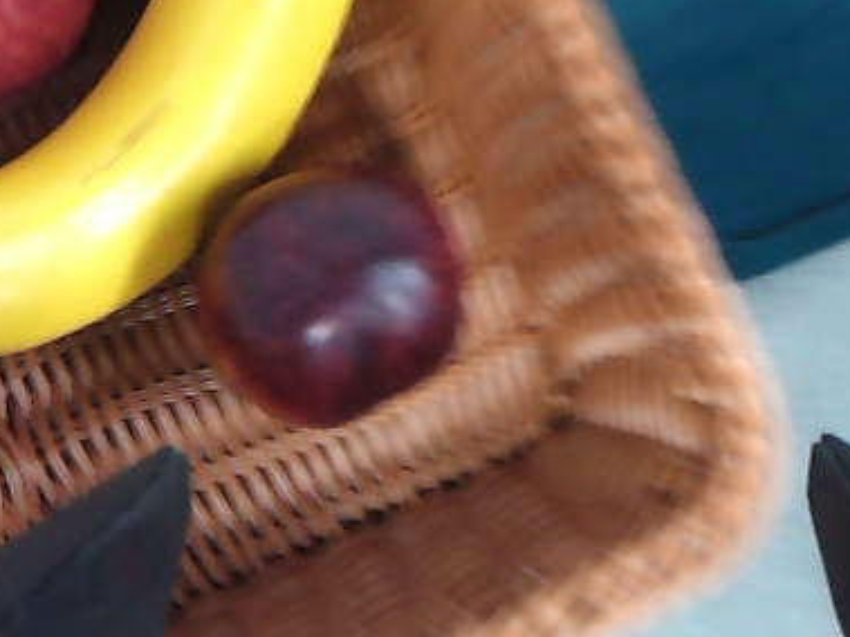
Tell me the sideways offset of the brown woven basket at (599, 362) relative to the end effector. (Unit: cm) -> 2.4 centimetres to the right, more or less.
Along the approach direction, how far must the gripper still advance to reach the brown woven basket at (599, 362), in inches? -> Roughly 5.0 inches.
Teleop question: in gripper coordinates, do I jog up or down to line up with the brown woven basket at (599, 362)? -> Go down.
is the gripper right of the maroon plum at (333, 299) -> yes
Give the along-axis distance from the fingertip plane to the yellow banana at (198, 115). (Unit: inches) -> 4.9 inches in the pointing direction.
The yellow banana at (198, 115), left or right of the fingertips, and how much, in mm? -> Around 72 millimetres to the left.
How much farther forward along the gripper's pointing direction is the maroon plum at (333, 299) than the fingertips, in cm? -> I'd say 9.0 centimetres.
